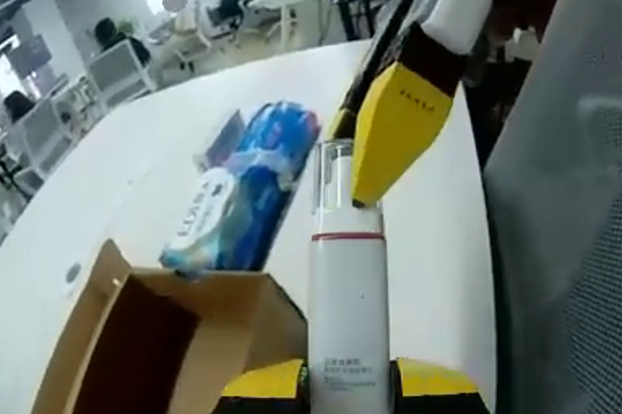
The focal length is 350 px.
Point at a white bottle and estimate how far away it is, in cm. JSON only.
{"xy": [348, 312], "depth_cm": 11.3}
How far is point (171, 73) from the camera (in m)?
3.172
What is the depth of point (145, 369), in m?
0.261
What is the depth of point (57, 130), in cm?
197.8
